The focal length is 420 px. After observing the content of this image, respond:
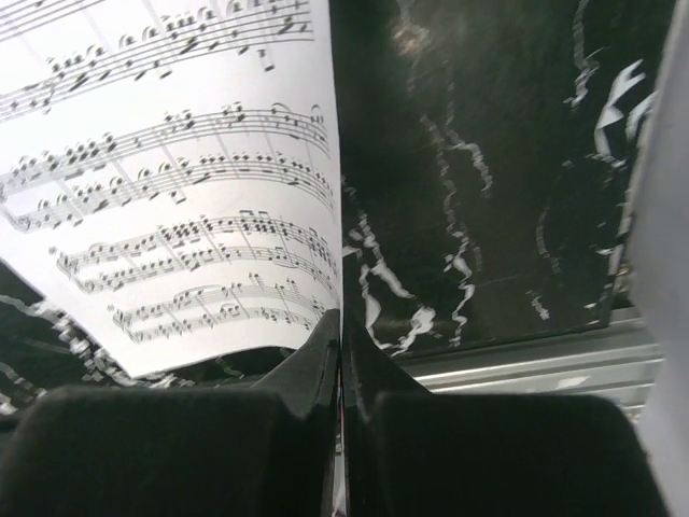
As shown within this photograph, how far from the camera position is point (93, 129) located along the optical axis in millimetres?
151

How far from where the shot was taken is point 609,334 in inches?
9.94

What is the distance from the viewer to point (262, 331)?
0.764 feet

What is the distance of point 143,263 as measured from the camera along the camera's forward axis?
19.8 cm

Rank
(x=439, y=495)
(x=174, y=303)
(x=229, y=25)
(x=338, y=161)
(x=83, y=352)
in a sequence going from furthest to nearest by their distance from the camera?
(x=83, y=352) → (x=174, y=303) → (x=338, y=161) → (x=229, y=25) → (x=439, y=495)

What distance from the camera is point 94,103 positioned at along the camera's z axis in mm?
144

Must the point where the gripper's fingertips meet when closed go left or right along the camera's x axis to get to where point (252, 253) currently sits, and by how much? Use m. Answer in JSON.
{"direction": "left", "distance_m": 0.041}

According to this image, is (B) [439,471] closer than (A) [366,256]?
Yes

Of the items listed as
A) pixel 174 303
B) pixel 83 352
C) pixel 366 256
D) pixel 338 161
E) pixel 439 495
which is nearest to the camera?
pixel 439 495

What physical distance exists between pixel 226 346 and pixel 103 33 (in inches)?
6.44

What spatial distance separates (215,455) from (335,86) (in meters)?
0.134

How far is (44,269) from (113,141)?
0.086 metres

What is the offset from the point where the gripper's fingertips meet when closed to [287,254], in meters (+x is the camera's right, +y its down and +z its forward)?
(-0.025, -0.023, 0.046)

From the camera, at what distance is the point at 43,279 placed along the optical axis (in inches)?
7.93

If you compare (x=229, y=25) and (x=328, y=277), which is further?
(x=328, y=277)

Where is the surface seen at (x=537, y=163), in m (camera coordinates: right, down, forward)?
(0.075, -0.039, 0.163)

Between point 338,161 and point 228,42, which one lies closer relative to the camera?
point 228,42

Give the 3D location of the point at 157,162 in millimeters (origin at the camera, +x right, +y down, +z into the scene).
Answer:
(-72, -39, 161)

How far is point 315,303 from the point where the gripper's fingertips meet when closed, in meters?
0.070

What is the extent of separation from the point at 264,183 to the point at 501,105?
93 millimetres

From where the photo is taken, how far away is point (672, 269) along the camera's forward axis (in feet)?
0.674

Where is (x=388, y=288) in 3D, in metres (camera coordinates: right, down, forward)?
(0.021, 0.012, 0.209)

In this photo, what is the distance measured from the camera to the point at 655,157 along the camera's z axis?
17.3 centimetres

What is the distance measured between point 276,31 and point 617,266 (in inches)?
7.33

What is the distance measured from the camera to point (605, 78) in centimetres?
14.2

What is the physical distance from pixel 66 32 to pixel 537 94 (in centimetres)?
15.4

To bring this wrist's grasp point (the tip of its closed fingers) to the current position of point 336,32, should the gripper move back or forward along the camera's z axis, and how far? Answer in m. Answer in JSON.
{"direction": "back", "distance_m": 0.018}
